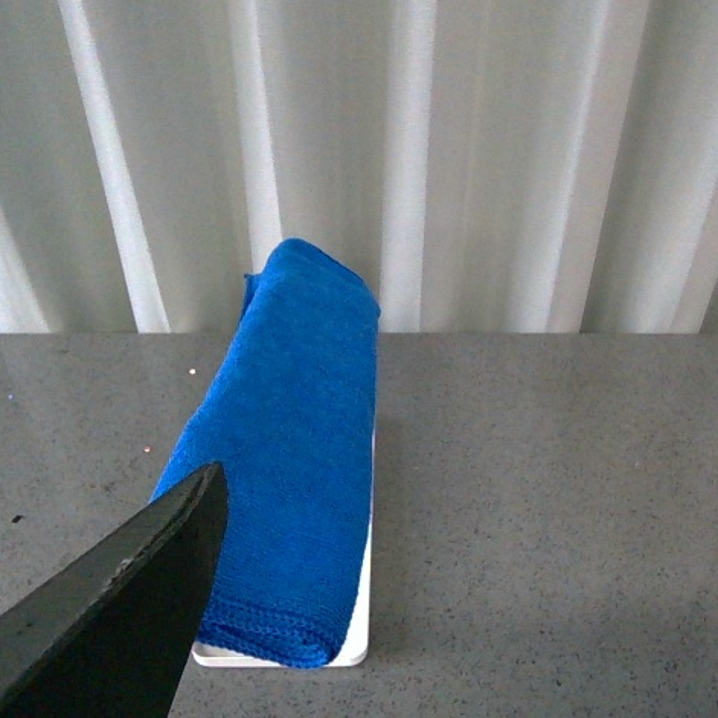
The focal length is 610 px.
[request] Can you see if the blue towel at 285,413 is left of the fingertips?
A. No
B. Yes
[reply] B.
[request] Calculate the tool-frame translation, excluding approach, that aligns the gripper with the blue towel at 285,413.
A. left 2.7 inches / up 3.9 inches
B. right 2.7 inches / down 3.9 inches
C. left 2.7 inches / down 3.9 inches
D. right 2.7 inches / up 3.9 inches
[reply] C.
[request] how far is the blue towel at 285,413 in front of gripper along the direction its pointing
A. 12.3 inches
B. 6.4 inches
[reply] B.
